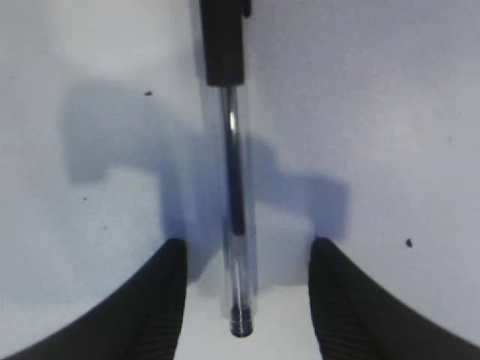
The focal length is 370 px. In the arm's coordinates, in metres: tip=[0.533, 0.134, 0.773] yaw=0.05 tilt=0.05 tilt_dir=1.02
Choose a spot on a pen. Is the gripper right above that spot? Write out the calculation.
Pen: at (222, 15)
Spot straight below the gripper: (247, 265)
Error right in the picture ≈ -0.008 m
Error up in the picture ≈ 0.075 m
Picture right, in the arm's axes = (cos(yaw), sin(yaw)) = (cos(0.05), sin(0.05)) = (0.999, 0.050)
Picture up, in the arm's axes = (-sin(yaw), cos(yaw)) = (-0.050, 0.999)
Move = error right × picture right + error up × picture up = -0.008 × (0.999, 0.050) + 0.075 × (-0.050, 0.999) = (-0.012, 0.075) m
New position = tip + move = (0.533, 0.134) + (-0.012, 0.075) = (0.521, 0.209) m
Distance to move = √((-0.012)² + 0.075²) = 0.076 m
Lined up (within 0.02 m)? 0.076 ≥ 0.02, so no
